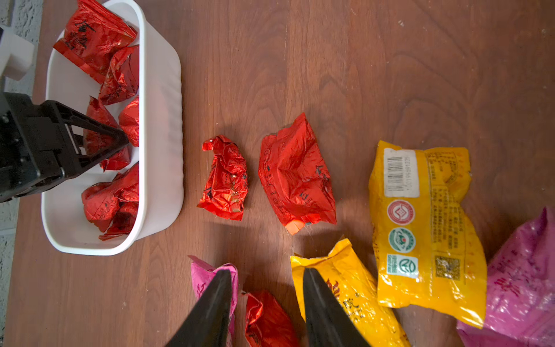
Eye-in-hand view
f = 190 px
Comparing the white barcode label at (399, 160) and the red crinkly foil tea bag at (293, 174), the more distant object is the red crinkly foil tea bag.
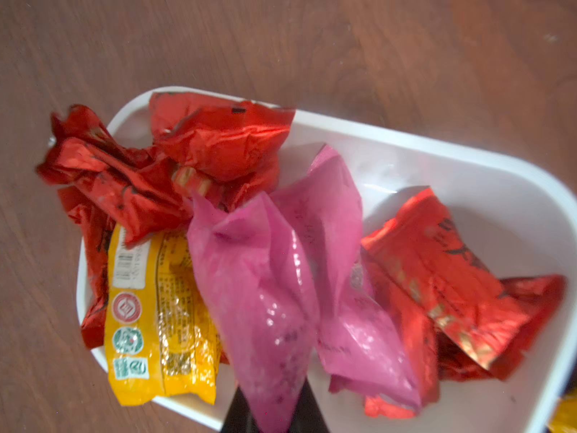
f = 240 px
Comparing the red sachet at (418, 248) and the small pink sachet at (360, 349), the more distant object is the red sachet.
